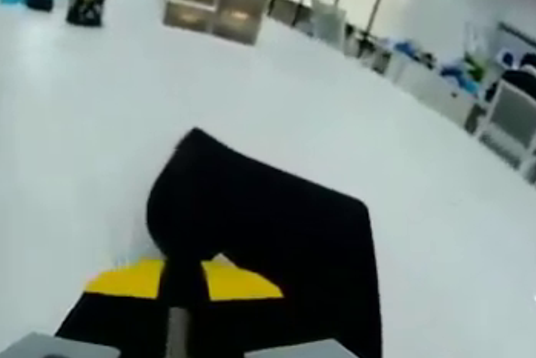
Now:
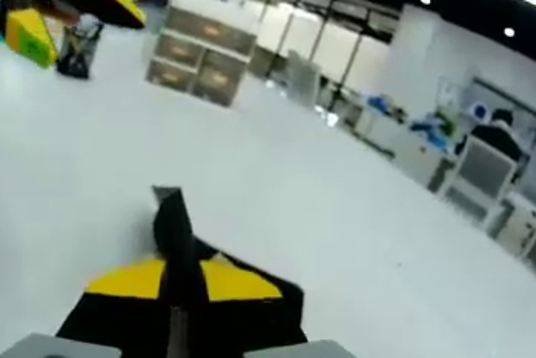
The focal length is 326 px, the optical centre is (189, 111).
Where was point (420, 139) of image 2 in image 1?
[450, 84]
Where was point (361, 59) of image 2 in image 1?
[386, 5]
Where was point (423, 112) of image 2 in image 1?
[451, 57]
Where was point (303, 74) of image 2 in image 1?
[328, 22]
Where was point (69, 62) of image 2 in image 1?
[80, 11]
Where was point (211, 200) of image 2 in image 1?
[237, 134]
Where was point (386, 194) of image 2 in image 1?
[425, 132]
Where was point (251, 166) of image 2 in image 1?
[280, 101]
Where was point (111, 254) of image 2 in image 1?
[118, 196]
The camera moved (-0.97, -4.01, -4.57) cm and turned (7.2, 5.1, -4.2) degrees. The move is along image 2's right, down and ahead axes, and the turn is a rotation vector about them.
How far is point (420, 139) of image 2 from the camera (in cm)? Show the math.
Same point in image 1: (450, 84)
Lens distortion: too large to triangulate
Estimated depth ≈ 219.4 cm
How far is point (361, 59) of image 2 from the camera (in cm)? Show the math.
Same point in image 1: (386, 5)
Lens distortion: too large to triangulate
Estimated depth ≈ 512.3 cm
